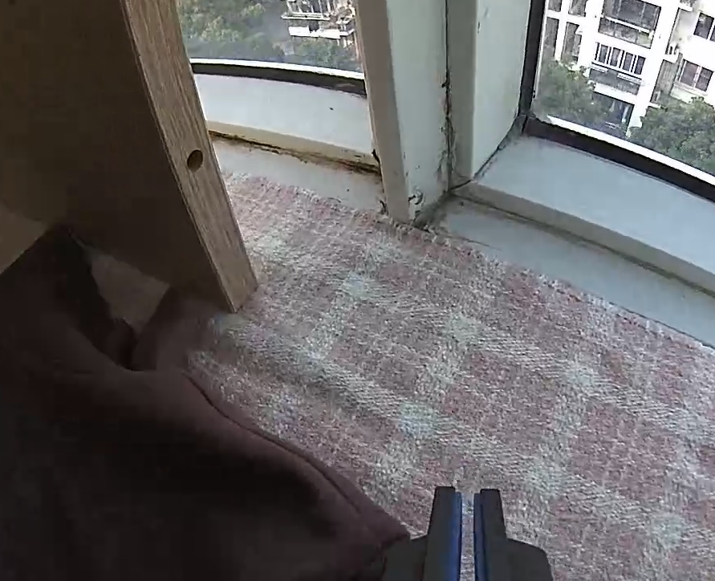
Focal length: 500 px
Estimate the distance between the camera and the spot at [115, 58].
4.9in.
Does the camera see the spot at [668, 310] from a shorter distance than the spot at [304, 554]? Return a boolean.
false
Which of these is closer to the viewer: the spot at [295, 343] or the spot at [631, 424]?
It's the spot at [631, 424].
